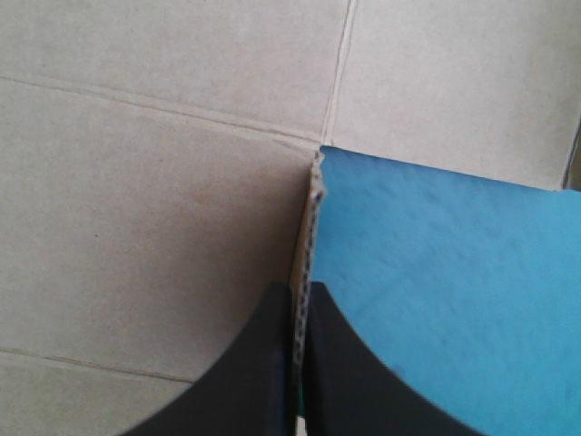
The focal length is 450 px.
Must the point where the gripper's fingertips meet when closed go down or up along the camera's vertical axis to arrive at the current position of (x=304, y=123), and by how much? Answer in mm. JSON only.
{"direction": "up", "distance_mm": 61}

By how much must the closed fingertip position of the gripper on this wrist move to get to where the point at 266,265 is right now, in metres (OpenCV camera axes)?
(-0.011, -0.004, 0.059)

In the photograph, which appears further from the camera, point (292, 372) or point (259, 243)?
point (259, 243)

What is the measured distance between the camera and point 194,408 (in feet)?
0.216

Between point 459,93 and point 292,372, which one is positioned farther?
point 459,93

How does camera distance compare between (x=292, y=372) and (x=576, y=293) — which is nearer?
(x=292, y=372)

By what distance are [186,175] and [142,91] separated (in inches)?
1.38

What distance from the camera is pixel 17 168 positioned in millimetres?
168

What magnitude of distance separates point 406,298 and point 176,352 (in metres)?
0.097

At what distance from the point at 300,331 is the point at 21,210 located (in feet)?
0.415

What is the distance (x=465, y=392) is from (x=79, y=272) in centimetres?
16.9

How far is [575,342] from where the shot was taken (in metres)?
0.199

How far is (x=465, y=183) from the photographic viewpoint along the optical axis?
18.3 cm

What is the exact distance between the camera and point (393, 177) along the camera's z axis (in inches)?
7.10

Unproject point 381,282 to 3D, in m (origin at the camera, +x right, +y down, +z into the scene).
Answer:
(0.038, 0.036, 0.187)

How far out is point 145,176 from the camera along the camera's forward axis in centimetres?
17.3

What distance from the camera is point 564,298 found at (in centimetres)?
19.5

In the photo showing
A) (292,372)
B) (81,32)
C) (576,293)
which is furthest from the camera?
(576,293)

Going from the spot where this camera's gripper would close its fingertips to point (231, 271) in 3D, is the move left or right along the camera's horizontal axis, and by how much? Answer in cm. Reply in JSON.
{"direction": "left", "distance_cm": 2.5}

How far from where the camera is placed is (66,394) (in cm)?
18.1

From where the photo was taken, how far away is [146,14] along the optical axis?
16.4cm

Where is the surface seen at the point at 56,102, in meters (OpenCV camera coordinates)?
(-0.085, -0.035, 0.166)

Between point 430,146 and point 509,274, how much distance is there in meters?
0.065

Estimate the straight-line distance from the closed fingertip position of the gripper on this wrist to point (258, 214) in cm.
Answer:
6.3

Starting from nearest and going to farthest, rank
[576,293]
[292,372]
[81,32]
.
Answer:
[292,372], [81,32], [576,293]

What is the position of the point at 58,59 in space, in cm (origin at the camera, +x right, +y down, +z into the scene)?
(-8.4, -5.0, 16.4)

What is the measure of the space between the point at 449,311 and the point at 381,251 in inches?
1.59
